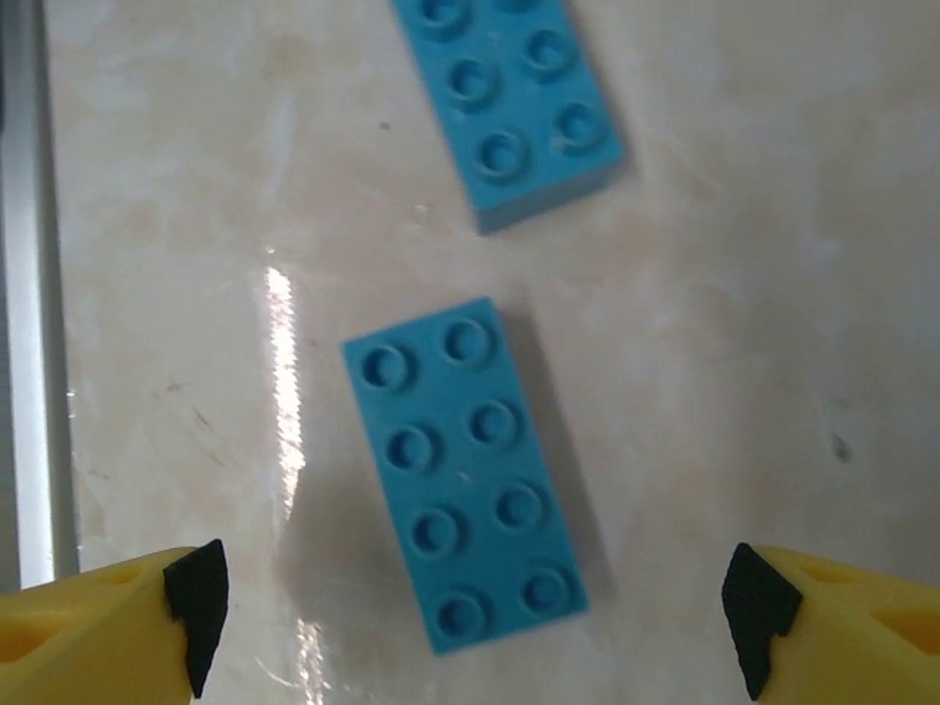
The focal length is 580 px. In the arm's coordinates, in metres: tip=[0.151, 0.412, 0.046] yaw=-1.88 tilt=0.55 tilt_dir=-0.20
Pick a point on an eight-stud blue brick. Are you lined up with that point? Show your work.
Eight-stud blue brick: pixel (464, 470)
Going straight down, the gripper lands at: (479, 553)
Gap right in the picture ≈ -0.003 m
Gap up in the picture ≈ 0.016 m
Picture right, in the arm's axes = (cos(yaw), sin(yaw)) = (cos(-1.88), sin(-1.88)) = (-0.304, -0.953)
Picture up, in the arm's axes = (-sin(yaw), cos(yaw)) = (0.953, -0.304)
Move = gap right × picture right + gap up × picture up = -0.003 × (-0.304, -0.953) + 0.016 × (0.953, -0.304) = (0.016, -0.002) m
New position = tip + move = (0.151, 0.412) + (0.016, -0.002) = (0.167, 0.410) m
Distance to move = √(0.016² + (-0.002)²) = 0.016 m
Lined up (within 0.02 m)? 0.016 < 0.02, so yes
